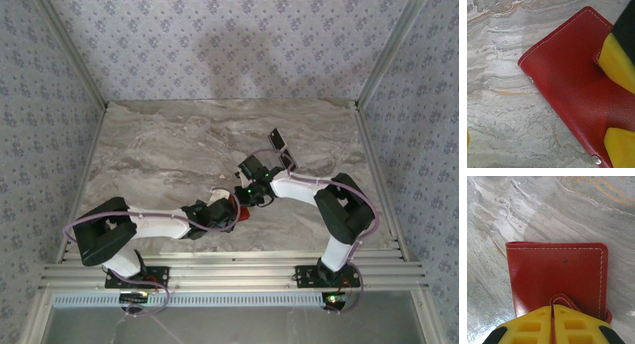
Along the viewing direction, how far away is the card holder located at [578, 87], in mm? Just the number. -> 96
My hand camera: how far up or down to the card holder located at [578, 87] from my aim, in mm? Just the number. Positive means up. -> 28
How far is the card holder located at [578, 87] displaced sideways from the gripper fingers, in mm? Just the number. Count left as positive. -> -29
